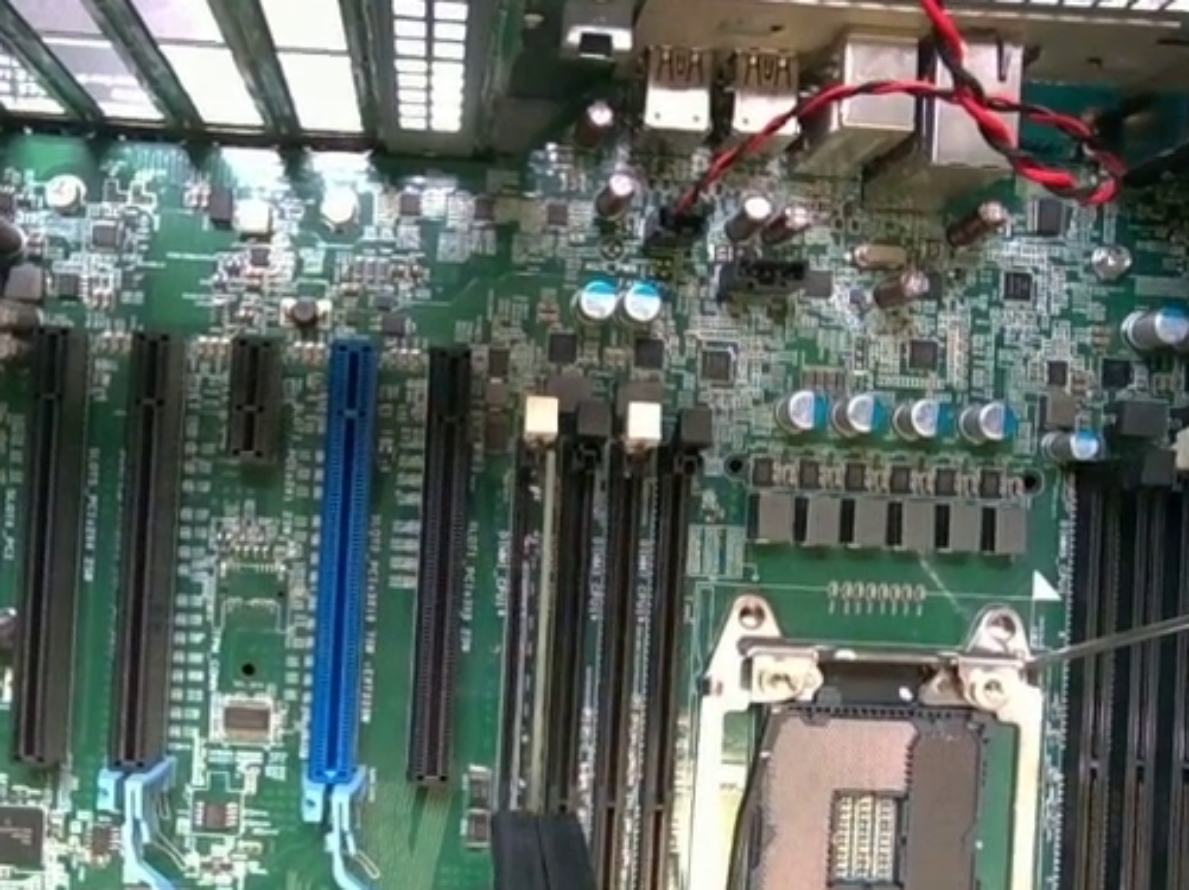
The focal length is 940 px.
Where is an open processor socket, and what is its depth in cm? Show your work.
Position in the image: (879, 796)
Endpoints: (692, 789), (1038, 805)
Size in the image = √((1038 - 692)² + (805 - 789)²) = 346 px
Actual size ≈ 7.8 cm
Distance = focal length · actual size / size in the image = 940 · 7.8 / 346 = 21.2 cm
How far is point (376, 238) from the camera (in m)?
0.20
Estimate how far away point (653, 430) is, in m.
0.18
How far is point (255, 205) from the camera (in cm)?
20.1
